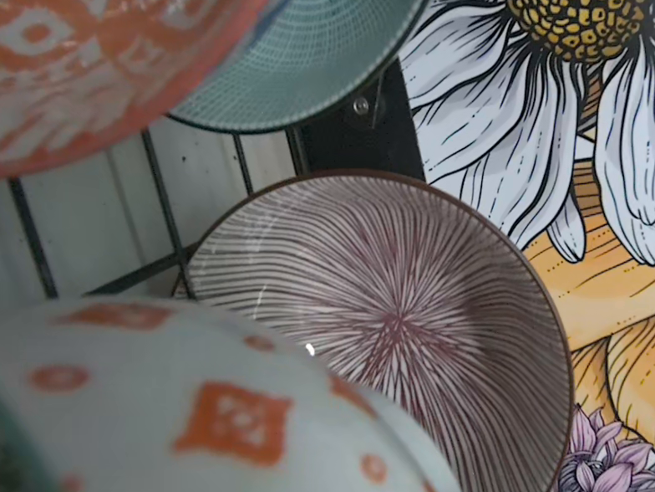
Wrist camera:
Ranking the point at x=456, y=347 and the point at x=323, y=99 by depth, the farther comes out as the point at x=456, y=347.
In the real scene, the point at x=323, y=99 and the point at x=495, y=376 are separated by 9.8 centimeters, point to point.
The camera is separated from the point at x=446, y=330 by 19.2 centimeters.
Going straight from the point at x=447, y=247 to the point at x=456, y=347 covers 3.9 centimeters.
